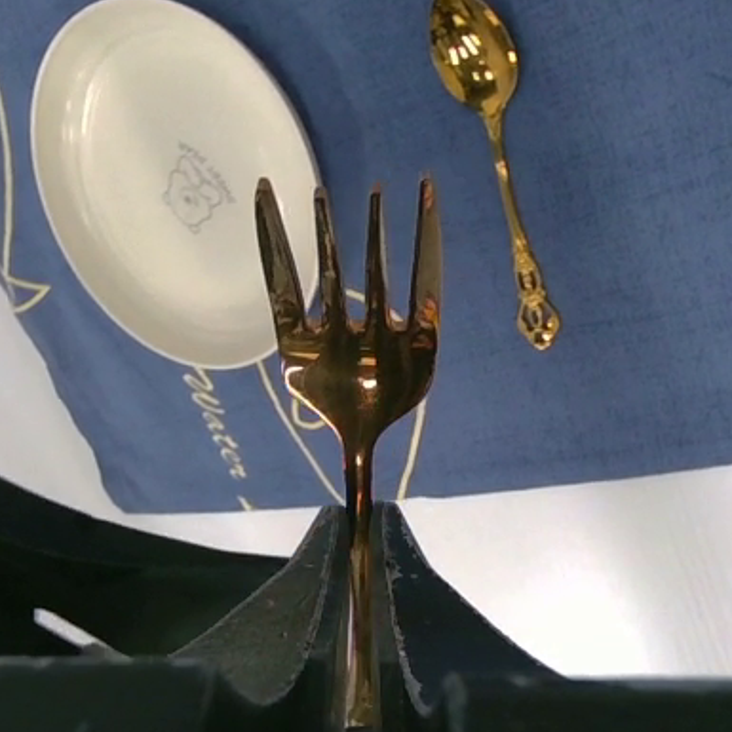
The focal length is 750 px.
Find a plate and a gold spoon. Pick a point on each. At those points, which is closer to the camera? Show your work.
Plate: at (158, 118), depth ~ 40.2 cm
Gold spoon: at (476, 57), depth ~ 30.2 cm
Comparison: 30.2 < 40.2
Answer: gold spoon
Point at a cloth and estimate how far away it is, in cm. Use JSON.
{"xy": [704, 147], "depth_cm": 29.0}
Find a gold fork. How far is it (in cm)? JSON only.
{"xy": [362, 371], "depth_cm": 13.5}
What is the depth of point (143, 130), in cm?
41.0
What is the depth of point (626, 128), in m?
0.300
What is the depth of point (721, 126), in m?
0.284
